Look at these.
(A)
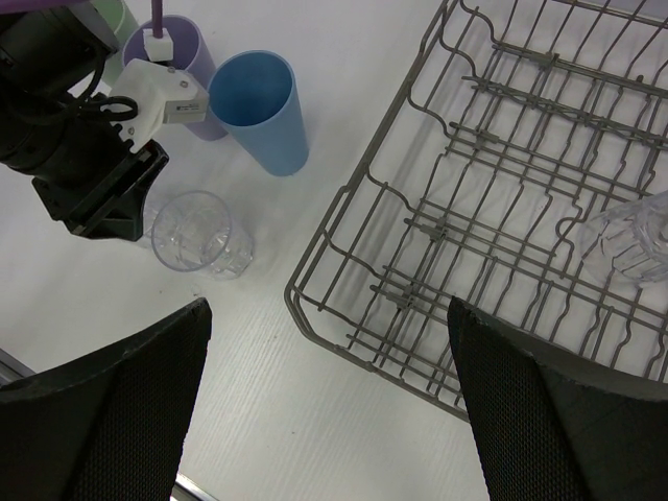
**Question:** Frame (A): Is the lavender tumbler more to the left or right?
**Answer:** left

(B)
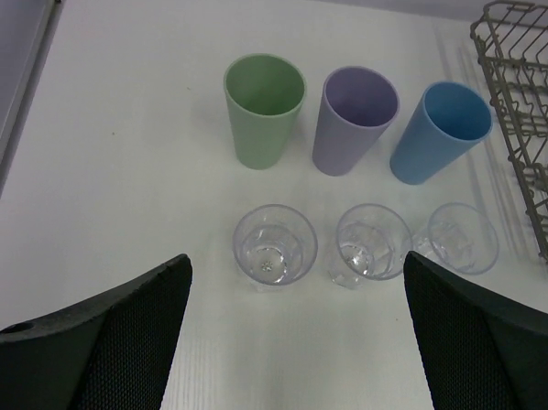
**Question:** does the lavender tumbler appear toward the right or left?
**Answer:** right

